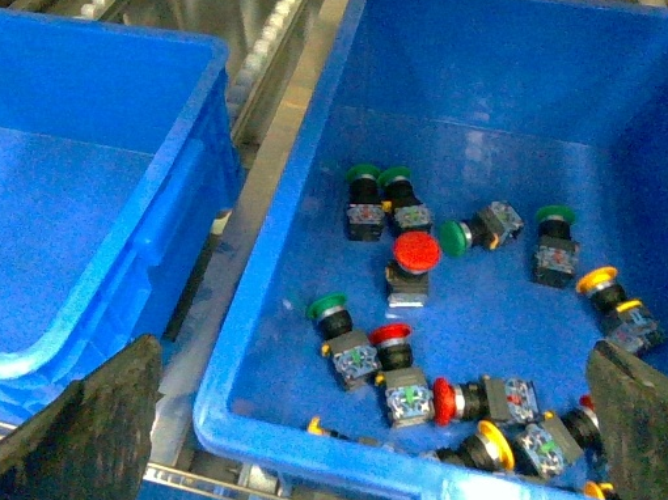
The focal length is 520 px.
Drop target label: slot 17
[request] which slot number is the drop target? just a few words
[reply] Slot 17
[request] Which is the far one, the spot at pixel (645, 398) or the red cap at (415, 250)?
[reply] The red cap at (415, 250)
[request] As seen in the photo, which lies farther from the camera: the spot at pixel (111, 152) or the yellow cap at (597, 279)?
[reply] The spot at pixel (111, 152)
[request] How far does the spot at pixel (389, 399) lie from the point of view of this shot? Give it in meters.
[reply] Roughly 0.411 meters
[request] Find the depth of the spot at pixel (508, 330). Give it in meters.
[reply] Roughly 0.483 meters
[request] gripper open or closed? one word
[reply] Open
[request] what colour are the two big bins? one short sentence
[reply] Both bins are blue.
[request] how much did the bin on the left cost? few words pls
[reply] Can't tell from the photo.
